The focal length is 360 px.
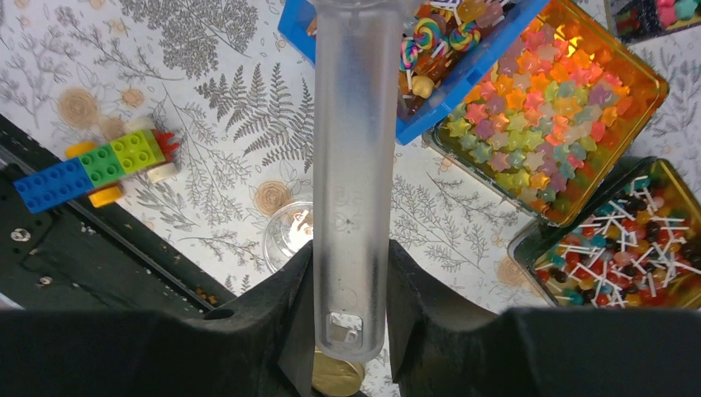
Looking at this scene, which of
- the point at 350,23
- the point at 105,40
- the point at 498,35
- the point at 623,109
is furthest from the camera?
the point at 623,109

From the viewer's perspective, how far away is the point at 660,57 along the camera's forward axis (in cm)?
38.5

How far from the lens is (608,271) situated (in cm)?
40.8

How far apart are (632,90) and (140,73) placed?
506mm

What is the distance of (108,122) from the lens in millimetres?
365

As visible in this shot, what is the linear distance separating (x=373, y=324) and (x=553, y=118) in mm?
356

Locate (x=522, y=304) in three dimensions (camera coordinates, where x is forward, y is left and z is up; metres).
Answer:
(0.428, -0.203, -0.123)

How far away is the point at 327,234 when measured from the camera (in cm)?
11.9

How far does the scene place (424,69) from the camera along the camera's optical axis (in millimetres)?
323

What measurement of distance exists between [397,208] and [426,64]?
0.154 m

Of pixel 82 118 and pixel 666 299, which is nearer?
pixel 82 118

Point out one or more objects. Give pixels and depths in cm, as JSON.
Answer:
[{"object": "gold tin", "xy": [616, 240], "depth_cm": 40.2}, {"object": "translucent plastic scoop", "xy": [351, 124], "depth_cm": 11.2}]

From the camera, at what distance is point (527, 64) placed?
365 mm

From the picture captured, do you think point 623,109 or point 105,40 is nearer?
point 105,40

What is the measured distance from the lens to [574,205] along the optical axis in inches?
14.25

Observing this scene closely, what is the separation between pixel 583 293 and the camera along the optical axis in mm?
418

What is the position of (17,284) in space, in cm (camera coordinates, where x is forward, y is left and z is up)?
(38.4, 36.5, -8.8)

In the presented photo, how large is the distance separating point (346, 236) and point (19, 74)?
1.403 ft
